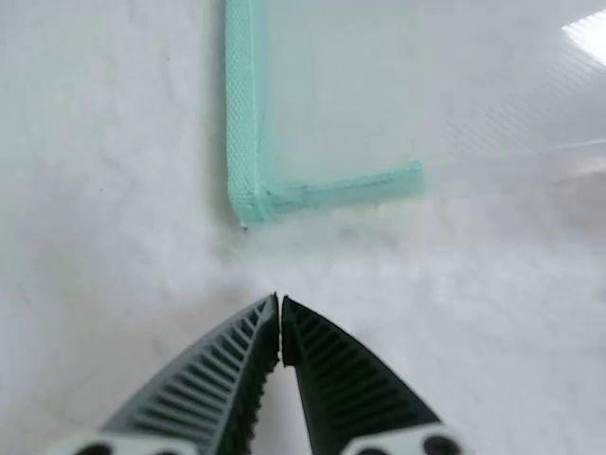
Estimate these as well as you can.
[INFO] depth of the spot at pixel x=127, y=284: 0.159 metres
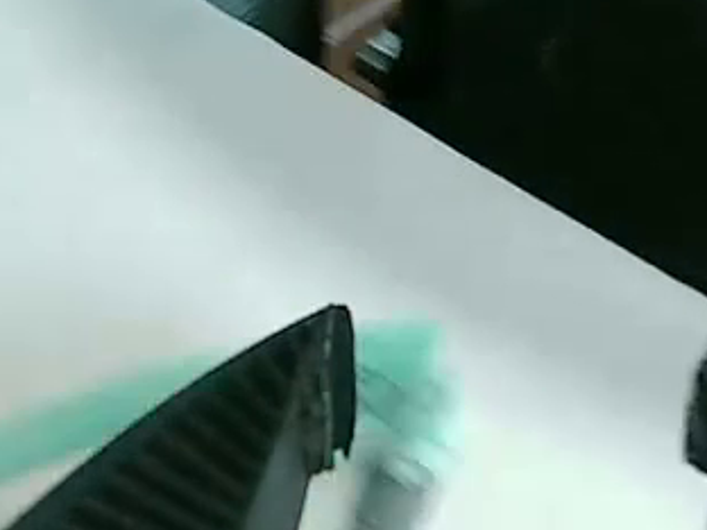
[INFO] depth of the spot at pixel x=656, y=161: 0.580 metres
